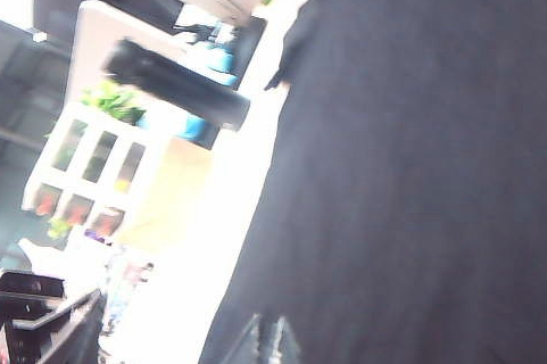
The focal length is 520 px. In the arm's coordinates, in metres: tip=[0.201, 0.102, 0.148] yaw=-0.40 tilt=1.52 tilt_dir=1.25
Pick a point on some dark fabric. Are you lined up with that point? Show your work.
Dark fabric: at (462, 241)
Where the gripper would land if lowered straight down: below the image
Offset right in the image ~ -0.049 m
Offset up in the image ~ 0.125 m
Image right, in the arm's axes = (cos(yaw), sin(yaw)) = (cos(-0.40), sin(-0.40)) = (0.921, -0.389)
Image up, in the arm's axes = (-sin(yaw), cos(yaw)) = (0.389, 0.921)
Move = offset right * image right + offset up * image up = -0.049 * (0.921, -0.389) + 0.125 * (0.389, 0.921) = (0.003, 0.134) m
New position = tip + move = (0.201, 0.102) + (0.003, 0.134) = (0.204, 0.236) m
Length of the move = sqrt(0.003**2 + 0.134**2) = 0.134 m
Lined up (within 0.02 m)? 0.134 >= 0.02, so no
